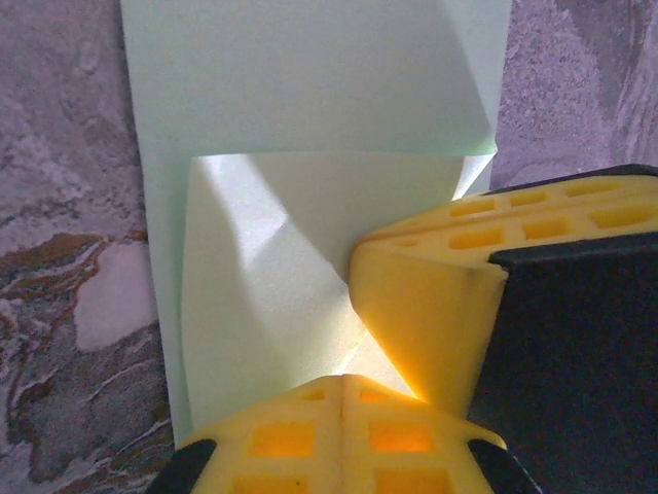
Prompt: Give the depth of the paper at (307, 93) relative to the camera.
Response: Its depth is about 7.9 centimeters.

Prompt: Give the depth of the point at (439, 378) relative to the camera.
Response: Its depth is about 7.2 centimeters.

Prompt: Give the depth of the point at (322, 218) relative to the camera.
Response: Its depth is about 8.7 centimeters.

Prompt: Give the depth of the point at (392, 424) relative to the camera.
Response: Its depth is about 7.0 centimeters.

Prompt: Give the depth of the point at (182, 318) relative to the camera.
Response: Its depth is about 7.5 centimeters.

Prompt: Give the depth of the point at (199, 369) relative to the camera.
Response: Its depth is about 7.9 centimeters.

